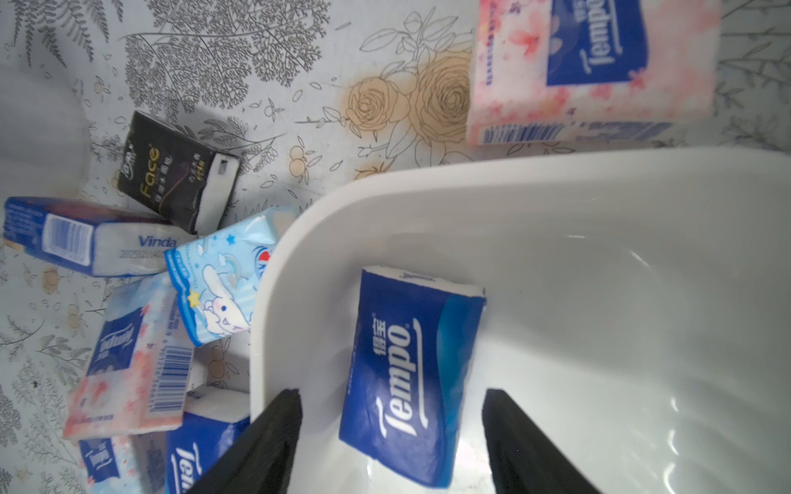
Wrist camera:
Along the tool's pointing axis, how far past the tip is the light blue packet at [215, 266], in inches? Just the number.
2.2
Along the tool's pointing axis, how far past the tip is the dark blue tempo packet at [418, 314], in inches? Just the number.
0.9
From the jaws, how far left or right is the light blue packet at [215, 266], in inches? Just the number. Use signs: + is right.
-3.5
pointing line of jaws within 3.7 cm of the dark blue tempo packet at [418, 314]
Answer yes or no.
yes
